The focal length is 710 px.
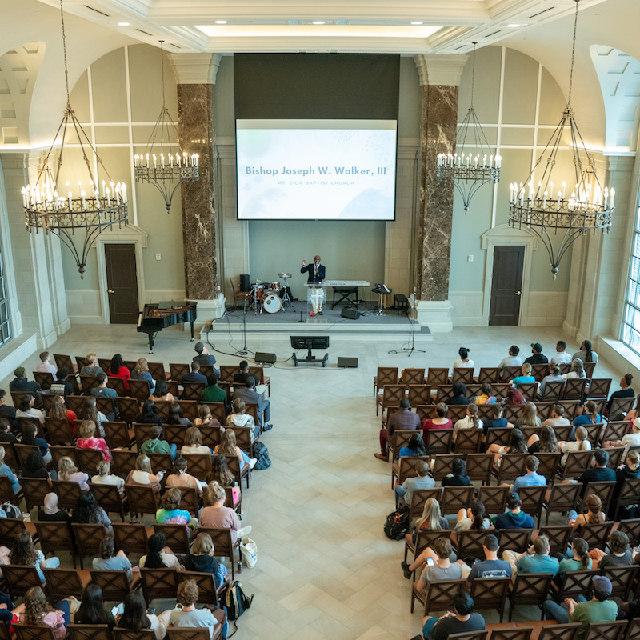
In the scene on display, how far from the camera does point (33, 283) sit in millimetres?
17000

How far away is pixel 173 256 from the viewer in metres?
18.8

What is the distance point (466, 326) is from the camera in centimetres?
1909

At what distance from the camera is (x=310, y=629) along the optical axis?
775cm

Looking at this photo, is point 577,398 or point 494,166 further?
point 494,166

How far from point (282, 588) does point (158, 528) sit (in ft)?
5.53

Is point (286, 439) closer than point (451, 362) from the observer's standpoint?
Yes

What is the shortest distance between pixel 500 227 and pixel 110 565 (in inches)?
550

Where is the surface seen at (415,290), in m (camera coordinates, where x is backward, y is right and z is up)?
(-18.59, 2.51, 0.77)

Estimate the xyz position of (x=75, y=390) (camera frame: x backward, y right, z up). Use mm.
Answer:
(-12555, -4329, -1254)

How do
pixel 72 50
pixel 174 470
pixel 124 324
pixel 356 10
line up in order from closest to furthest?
1. pixel 174 470
2. pixel 356 10
3. pixel 72 50
4. pixel 124 324

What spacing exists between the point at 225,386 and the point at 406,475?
158 inches

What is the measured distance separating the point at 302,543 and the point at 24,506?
4132mm

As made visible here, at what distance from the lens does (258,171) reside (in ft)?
59.4

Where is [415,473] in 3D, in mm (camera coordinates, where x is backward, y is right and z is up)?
(-9734, 1313, -2104)

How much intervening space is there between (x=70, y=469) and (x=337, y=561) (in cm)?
354

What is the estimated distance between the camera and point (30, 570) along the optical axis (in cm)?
726

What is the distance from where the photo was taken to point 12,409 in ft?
36.0

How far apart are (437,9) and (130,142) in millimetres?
9619

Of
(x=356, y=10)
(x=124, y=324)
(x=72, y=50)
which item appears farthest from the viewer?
(x=124, y=324)

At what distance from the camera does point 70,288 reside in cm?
1897

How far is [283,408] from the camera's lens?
44.6 ft

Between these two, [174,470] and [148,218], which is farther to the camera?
[148,218]
